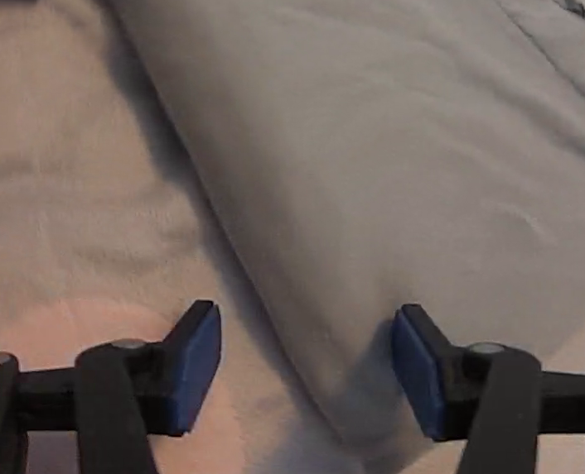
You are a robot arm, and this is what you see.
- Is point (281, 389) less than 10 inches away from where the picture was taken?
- Yes.
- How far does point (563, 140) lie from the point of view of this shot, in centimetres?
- About 19.5 centimetres.
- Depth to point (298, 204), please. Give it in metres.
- About 0.144 metres.
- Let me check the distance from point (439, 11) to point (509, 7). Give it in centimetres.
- About 5.1 centimetres.
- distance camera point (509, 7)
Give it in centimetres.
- About 22.2 centimetres.
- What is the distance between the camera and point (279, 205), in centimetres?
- About 14.4 centimetres.
